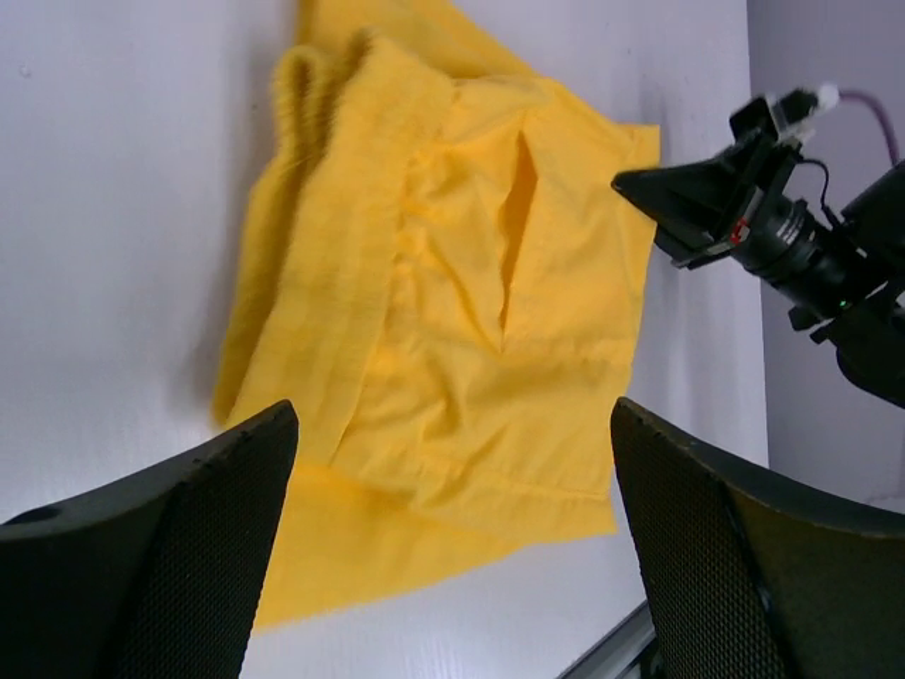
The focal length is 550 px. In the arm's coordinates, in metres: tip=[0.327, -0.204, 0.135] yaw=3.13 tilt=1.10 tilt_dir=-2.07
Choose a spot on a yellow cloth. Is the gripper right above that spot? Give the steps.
Yellow cloth: pixel (444, 262)
Spot straight below the gripper: (279, 383)
Error right in the picture ~ 0.093 m
Error up in the picture ~ 0.059 m
Picture right, in the arm's axes = (cos(yaw), sin(yaw)) = (cos(3.13), sin(3.13)) = (-1.000, 0.012)
Picture up, in the arm's axes = (-sin(yaw), cos(yaw)) = (-0.012, -1.000)
Move = error right * picture right + error up * picture up = 0.093 * (-1.000, 0.012) + 0.059 * (-0.012, -1.000) = (-0.094, -0.058) m
New position = tip + move = (0.327, -0.204) + (-0.094, -0.058) = (0.233, -0.262) m
Length of the move = sqrt((-0.094)**2 + (-0.058)**2) = 0.110 m
Lined up (within 0.02 m)? 0.110 >= 0.02, so no
